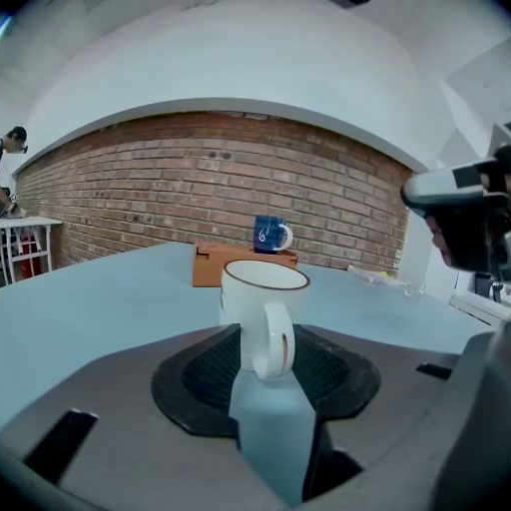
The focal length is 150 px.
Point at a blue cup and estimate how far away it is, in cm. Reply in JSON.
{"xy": [269, 234], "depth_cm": 33.4}
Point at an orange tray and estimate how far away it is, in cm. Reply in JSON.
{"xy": [208, 269], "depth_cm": 27.6}
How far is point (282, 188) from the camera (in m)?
0.647
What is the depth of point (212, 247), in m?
0.329
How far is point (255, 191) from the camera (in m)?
0.649
